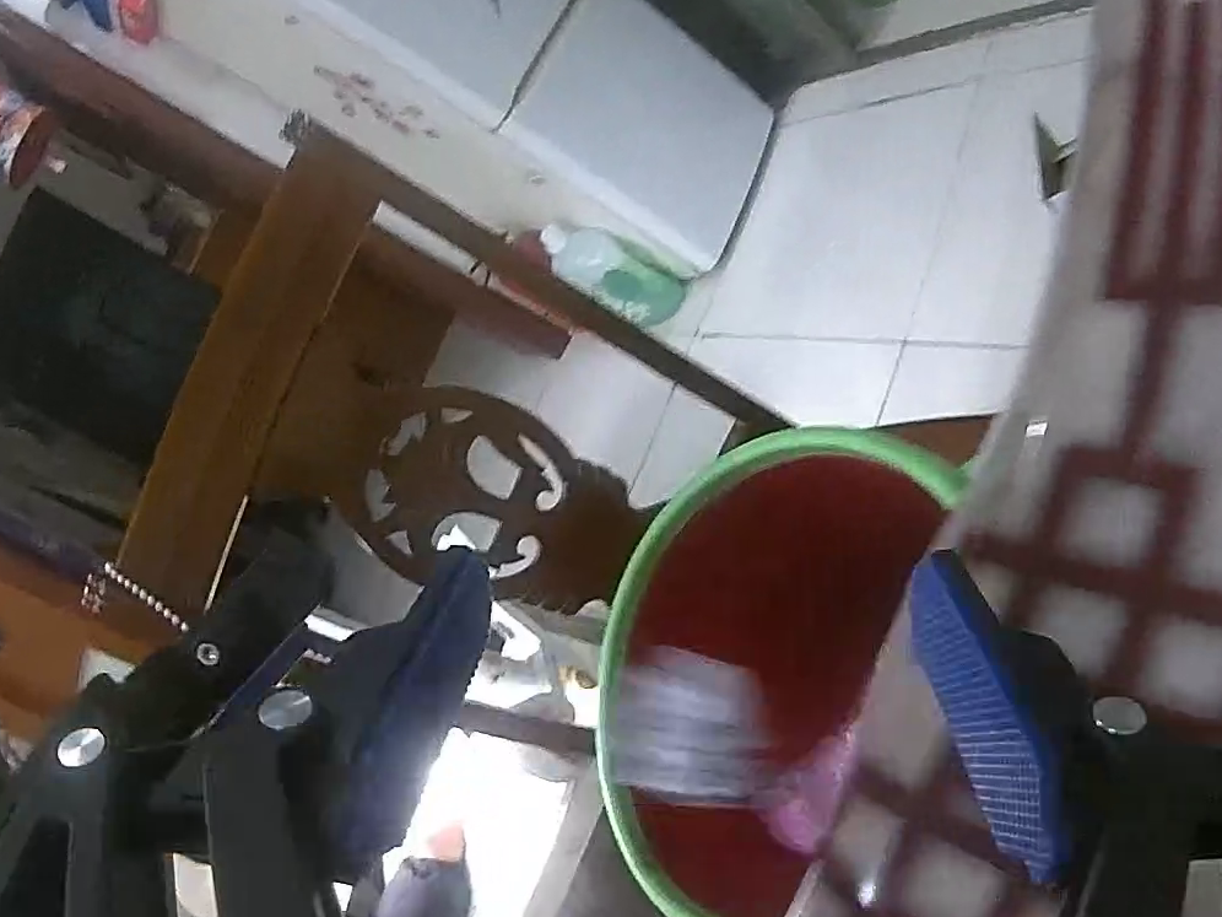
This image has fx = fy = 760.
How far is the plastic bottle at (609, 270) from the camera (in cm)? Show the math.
Actual size ~ 36.5 cm
Opposite edges: (543, 230), (675, 311)
Size in the image = sqrt((675 - 543)**2 + (311 - 230)**2) = 155 px
Distance = focal length * actual size / size in the image = 760 * 36.5 / 155 = 179.0 cm
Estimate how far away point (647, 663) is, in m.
0.402
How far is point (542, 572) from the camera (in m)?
0.599
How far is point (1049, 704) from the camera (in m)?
0.080
